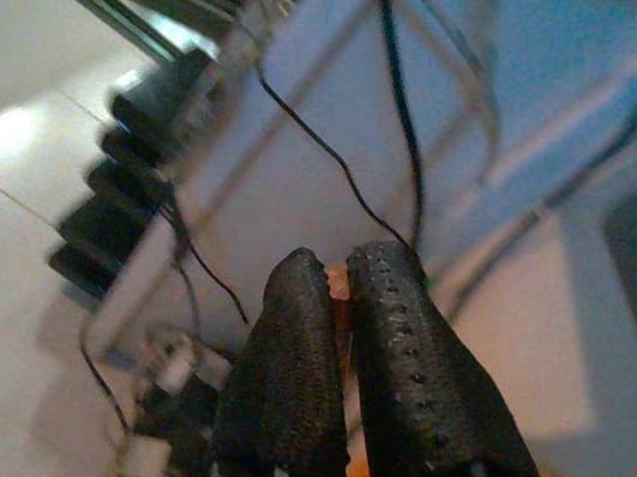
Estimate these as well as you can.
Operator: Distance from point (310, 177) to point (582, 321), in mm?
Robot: Roughly 227 mm
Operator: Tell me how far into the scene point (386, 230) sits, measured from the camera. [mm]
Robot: Roughly 418 mm
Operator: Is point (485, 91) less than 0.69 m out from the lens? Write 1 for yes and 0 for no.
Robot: 1
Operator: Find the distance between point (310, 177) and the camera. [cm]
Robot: Roughly 41.0 cm
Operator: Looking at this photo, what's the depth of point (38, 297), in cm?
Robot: Roughly 71.0 cm
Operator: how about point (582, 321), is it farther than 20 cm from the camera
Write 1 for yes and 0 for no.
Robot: 1
